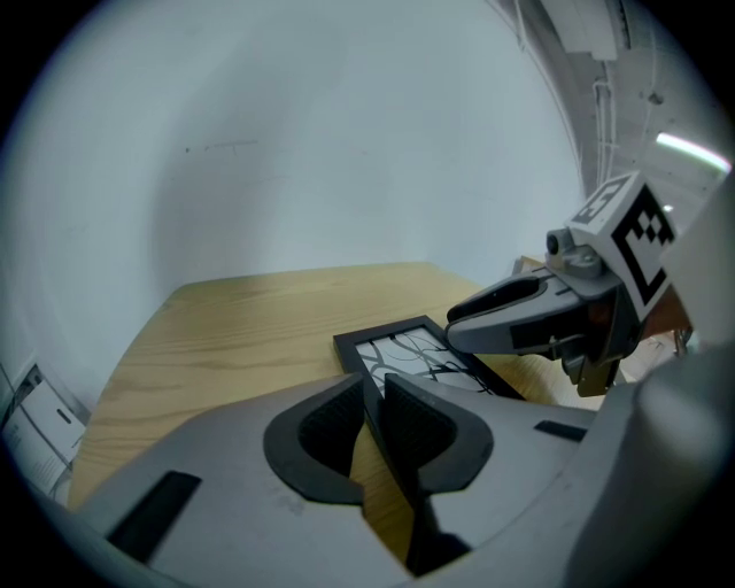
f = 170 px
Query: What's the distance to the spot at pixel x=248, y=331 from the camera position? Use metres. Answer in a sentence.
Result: In camera coordinates, the spot at pixel x=248, y=331 has a depth of 0.177 m.
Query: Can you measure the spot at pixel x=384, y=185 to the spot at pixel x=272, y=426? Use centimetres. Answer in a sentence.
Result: The spot at pixel x=272, y=426 lies at a distance from the spot at pixel x=384, y=185 of about 41.9 cm.
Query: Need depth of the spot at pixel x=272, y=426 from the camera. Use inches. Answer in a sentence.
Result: The spot at pixel x=272, y=426 has a depth from the camera of 2.0 in.
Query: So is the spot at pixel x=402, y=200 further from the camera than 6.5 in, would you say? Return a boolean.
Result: True
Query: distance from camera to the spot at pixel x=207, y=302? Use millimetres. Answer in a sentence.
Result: From the viewpoint of this photo, the spot at pixel x=207, y=302 is 210 mm away.
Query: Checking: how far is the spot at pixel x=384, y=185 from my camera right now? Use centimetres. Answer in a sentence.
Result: Looking through the camera, the spot at pixel x=384, y=185 is about 34.7 cm away.
